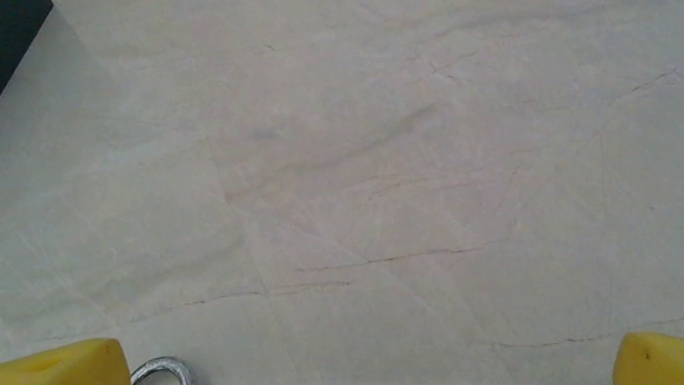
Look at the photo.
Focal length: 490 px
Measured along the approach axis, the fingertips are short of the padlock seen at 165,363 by 1.8 inches.
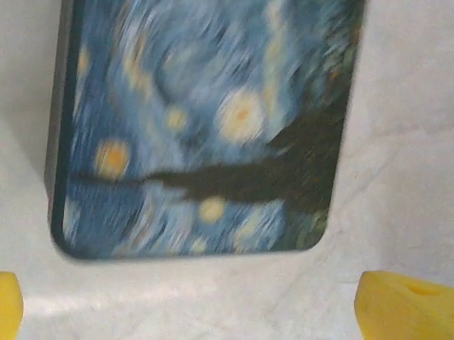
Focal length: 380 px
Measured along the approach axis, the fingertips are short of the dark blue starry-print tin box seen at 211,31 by 3.1 inches.
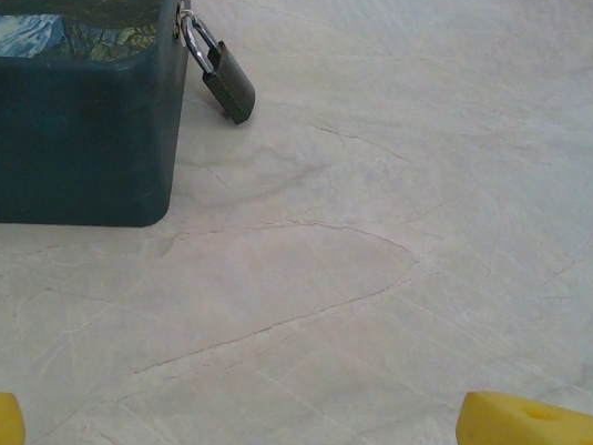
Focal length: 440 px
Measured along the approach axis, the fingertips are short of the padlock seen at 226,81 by 5.8 inches.
